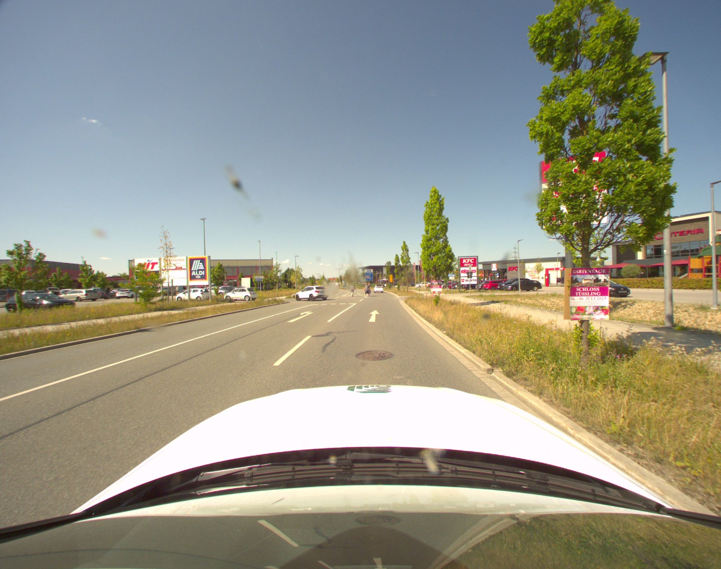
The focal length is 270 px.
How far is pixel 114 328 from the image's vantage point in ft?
32.8

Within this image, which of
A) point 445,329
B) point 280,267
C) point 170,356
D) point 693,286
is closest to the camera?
point 170,356

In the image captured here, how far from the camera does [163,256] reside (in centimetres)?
2228

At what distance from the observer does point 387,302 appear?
21.8m

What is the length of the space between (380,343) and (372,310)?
895cm

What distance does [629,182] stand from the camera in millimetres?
3860

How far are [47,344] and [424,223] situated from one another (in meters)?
15.8

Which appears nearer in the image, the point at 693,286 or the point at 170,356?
the point at 170,356

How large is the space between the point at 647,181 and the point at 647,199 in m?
0.24

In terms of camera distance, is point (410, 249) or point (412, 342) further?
point (410, 249)

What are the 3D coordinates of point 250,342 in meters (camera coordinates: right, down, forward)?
(-3.18, 1.62, 7.45)

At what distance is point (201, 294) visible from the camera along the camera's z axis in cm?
3095

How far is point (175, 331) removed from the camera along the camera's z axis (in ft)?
33.3

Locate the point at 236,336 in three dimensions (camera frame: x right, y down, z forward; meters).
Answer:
(-4.01, 1.65, 8.34)

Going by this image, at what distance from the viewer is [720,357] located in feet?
15.1

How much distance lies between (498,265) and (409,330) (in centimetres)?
7471

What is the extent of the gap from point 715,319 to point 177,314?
88.1 feet

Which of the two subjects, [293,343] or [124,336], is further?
[124,336]

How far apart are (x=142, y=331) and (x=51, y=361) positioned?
4751 millimetres

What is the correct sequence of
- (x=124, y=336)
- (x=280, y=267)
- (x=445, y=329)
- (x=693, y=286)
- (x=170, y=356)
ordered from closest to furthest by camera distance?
(x=170, y=356), (x=445, y=329), (x=124, y=336), (x=693, y=286), (x=280, y=267)

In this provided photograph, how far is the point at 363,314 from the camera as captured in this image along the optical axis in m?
13.8

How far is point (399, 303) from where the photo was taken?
2109cm

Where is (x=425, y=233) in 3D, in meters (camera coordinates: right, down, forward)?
(3.45, -2.84, 15.60)
